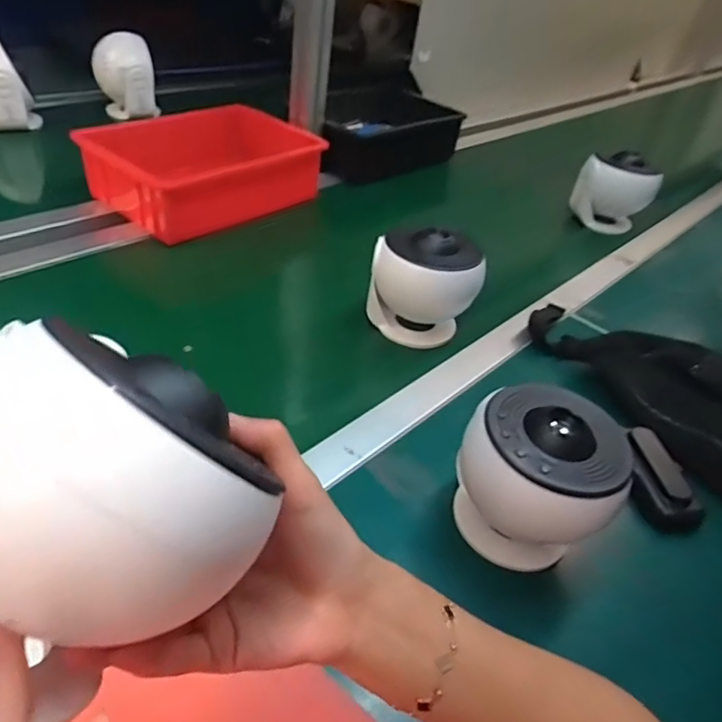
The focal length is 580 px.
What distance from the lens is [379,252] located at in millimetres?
610

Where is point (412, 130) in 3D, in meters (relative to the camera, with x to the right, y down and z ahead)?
(0.099, -0.439, 1.118)

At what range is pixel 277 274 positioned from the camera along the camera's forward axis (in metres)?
1.080

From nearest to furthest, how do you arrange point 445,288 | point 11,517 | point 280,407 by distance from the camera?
point 11,517, point 445,288, point 280,407

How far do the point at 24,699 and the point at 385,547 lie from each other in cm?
32.4

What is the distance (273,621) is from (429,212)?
1015 millimetres

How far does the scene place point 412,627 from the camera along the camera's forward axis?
263 mm

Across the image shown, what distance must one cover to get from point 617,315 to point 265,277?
2.431 feet

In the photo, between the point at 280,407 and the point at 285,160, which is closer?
the point at 285,160

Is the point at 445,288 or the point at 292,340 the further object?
the point at 292,340

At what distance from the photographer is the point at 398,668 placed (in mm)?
259

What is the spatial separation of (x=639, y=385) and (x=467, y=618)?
1.315 feet

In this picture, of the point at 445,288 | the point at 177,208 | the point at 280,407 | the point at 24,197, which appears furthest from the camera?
the point at 280,407

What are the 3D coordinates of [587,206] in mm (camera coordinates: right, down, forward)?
(370, -252, 957)

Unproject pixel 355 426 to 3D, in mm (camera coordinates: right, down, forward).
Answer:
(-5, 61, 539)

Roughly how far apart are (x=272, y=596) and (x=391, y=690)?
0.226 feet

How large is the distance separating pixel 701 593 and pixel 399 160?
3.000 feet

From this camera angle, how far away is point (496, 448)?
0.388m

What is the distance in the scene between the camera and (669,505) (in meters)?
0.479

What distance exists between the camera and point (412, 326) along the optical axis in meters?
0.666

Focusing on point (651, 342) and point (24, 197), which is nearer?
point (651, 342)

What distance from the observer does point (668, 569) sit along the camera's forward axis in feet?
1.617

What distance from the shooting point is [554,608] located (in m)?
0.483
